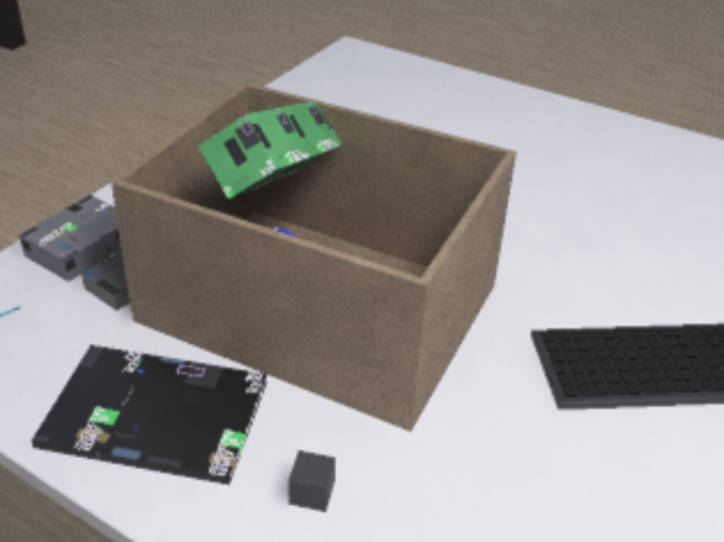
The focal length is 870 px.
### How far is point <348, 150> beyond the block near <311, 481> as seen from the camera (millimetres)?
290mm

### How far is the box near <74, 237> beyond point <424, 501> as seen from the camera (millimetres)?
271mm

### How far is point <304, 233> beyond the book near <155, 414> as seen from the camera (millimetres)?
304mm

